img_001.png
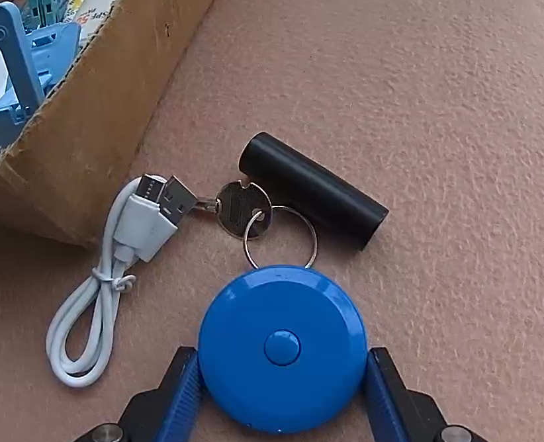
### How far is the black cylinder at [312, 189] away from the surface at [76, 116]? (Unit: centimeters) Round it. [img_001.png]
8

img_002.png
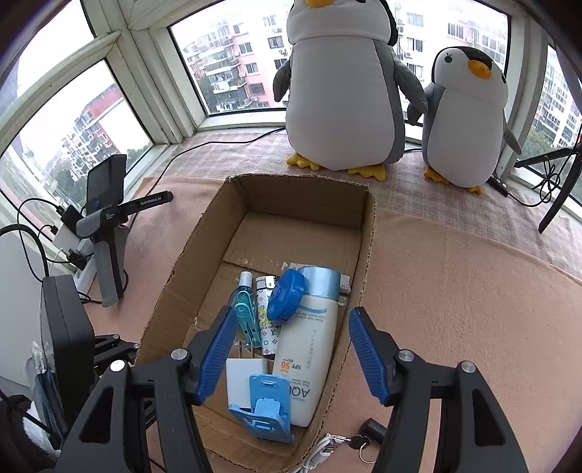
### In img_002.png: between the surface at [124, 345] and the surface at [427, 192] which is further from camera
surface at [427, 192]

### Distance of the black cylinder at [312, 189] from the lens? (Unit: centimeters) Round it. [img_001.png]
13

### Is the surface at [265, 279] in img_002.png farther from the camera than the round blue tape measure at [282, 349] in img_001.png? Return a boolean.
true

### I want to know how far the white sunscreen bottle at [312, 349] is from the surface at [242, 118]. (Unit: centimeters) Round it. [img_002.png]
49

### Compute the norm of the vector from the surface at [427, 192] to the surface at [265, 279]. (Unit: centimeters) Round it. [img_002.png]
25

